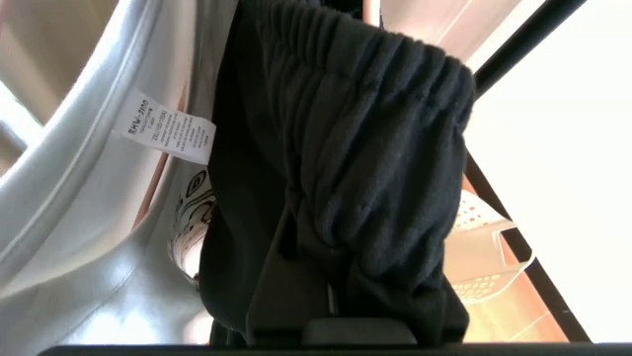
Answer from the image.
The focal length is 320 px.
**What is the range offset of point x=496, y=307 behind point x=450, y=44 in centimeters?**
67 centimeters

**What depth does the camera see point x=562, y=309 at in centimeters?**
129 centimeters

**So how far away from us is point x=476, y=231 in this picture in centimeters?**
114 centimeters

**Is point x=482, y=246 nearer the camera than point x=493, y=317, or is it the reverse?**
point x=482, y=246

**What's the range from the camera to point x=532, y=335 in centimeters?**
125 centimeters

